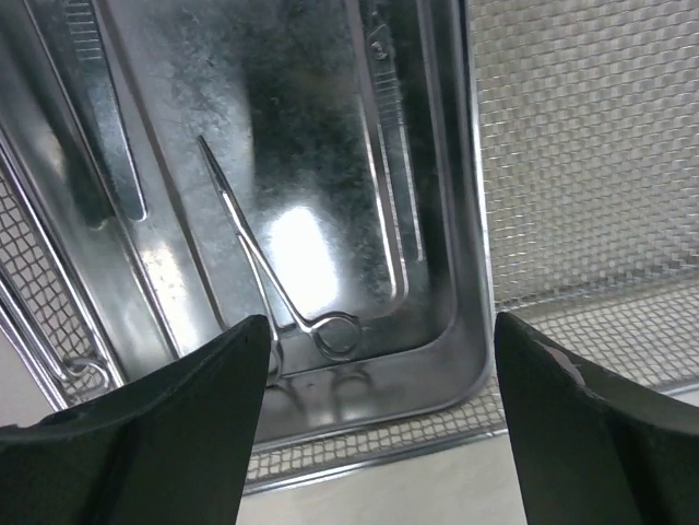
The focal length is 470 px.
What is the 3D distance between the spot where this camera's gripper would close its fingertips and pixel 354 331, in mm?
100

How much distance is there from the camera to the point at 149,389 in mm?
90

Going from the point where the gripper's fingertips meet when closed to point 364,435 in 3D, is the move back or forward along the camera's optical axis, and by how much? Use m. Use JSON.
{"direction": "forward", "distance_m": 0.063}

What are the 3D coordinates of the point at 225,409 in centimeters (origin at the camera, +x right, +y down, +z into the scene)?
(-2.8, 3.3, 10.8)

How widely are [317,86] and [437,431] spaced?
157mm

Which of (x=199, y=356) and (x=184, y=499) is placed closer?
(x=184, y=499)

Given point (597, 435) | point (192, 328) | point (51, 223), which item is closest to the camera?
point (597, 435)

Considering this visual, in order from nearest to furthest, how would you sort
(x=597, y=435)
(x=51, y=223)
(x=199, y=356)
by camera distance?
(x=597, y=435) → (x=199, y=356) → (x=51, y=223)

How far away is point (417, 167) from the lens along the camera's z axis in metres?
0.214

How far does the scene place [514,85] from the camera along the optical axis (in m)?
0.204

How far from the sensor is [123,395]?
0.087 metres

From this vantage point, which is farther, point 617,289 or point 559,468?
point 617,289

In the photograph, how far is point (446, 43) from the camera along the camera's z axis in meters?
0.191

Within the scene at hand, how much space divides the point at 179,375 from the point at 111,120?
0.146 metres

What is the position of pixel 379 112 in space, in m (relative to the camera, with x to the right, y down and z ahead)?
(0.013, -0.065, 0.203)

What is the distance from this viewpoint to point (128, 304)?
0.717ft

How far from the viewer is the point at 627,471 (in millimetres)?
64

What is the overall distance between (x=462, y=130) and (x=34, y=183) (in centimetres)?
15.9

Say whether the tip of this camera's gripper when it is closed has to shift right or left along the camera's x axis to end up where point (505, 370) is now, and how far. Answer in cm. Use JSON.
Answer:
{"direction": "right", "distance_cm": 3.4}

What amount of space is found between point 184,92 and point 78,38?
4.1 centimetres

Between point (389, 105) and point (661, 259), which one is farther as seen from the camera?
point (661, 259)

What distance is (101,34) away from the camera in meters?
0.188

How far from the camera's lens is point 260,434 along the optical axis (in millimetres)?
223

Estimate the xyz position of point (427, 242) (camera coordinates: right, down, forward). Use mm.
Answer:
(38, -10, 229)

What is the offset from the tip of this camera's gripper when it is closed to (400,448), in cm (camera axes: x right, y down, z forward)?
(1.2, 6.2, 5.4)

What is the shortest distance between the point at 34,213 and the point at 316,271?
0.372ft

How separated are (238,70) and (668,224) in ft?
0.731
